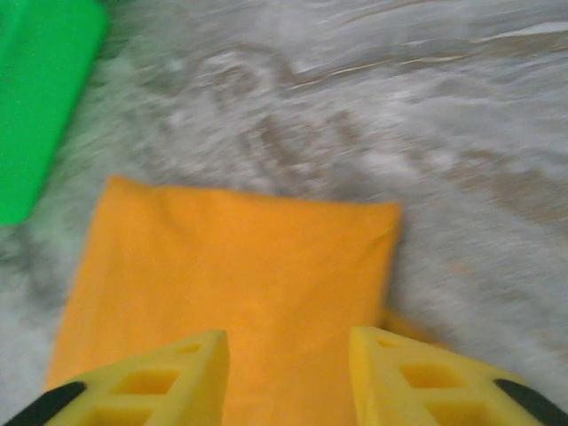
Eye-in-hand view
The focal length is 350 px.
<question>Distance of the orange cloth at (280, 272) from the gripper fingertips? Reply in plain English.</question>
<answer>Distance is 11.5 centimetres.</answer>
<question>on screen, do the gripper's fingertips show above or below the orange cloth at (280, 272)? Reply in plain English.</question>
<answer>The gripper's fingertips appear below the orange cloth at (280, 272) in the shot.</answer>
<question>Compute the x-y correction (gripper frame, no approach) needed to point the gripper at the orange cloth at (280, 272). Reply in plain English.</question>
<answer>Move 0.3 centimetres left and 4.9 centimetres down.</answer>
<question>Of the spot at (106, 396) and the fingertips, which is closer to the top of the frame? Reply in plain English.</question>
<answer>The fingertips are closer to the top edge than the spot at (106, 396).</answer>
